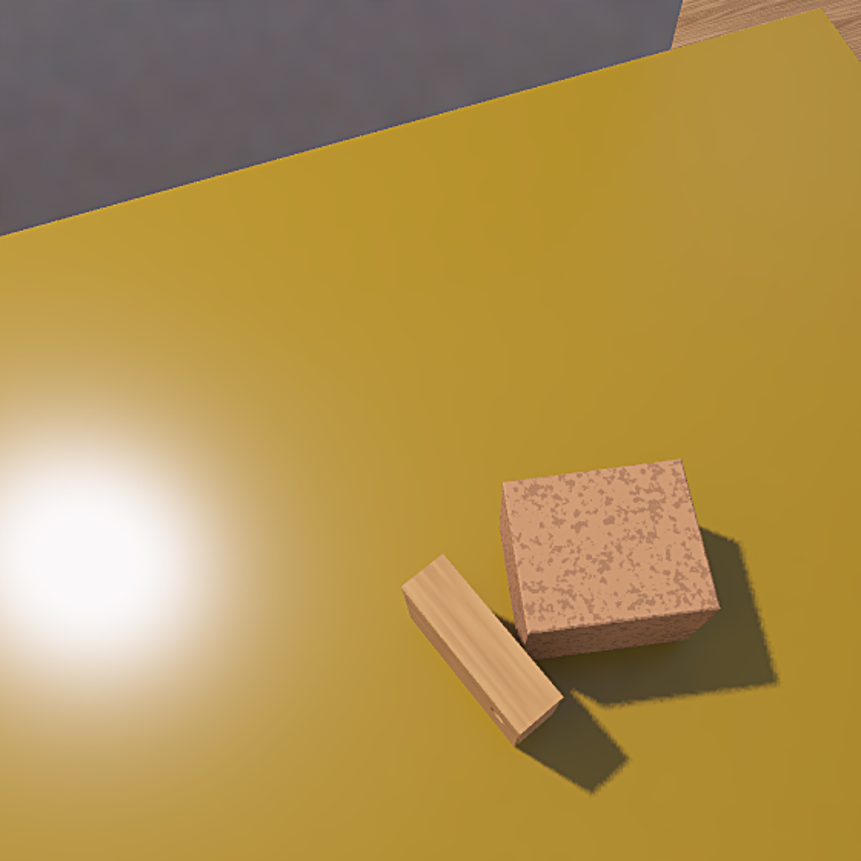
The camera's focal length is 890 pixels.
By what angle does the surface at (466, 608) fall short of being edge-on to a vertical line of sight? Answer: 90 deg.
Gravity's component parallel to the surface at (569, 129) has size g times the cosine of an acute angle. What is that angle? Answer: 90 deg.
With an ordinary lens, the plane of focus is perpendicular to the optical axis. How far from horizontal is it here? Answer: 24 deg.
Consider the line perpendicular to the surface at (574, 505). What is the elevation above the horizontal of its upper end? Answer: 90 deg.
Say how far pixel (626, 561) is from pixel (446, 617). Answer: 8 cm.
